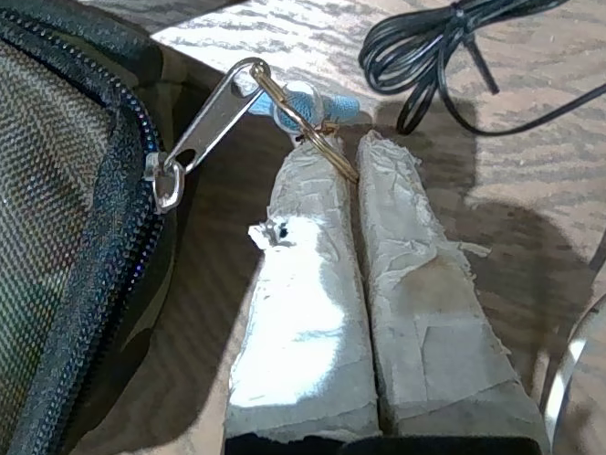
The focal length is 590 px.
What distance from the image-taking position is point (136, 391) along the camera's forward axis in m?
0.31

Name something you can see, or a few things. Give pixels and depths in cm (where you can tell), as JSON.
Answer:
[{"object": "small gold ring", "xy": [324, 146]}, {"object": "zip", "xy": [114, 227], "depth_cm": 12.0}]

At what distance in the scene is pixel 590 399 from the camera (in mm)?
324

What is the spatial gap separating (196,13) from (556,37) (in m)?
0.18

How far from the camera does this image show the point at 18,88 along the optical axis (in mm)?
106

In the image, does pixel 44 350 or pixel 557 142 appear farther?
pixel 557 142

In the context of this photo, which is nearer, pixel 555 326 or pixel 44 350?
pixel 44 350

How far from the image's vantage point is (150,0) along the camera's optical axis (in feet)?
0.91

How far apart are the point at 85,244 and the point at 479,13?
22.3 cm

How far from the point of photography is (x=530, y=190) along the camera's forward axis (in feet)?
0.99

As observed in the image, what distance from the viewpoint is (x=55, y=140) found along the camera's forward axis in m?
0.11

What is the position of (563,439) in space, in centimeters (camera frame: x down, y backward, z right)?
(11.4, -32.5, 14.1)

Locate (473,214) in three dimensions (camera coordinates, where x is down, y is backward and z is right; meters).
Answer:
(-0.007, -0.303, 0.087)

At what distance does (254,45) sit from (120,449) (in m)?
0.22

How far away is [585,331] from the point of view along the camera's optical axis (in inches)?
11.46

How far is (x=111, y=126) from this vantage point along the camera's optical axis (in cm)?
11.6

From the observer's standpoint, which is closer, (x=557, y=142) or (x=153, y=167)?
(x=153, y=167)

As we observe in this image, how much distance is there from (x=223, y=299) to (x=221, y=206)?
4.8cm
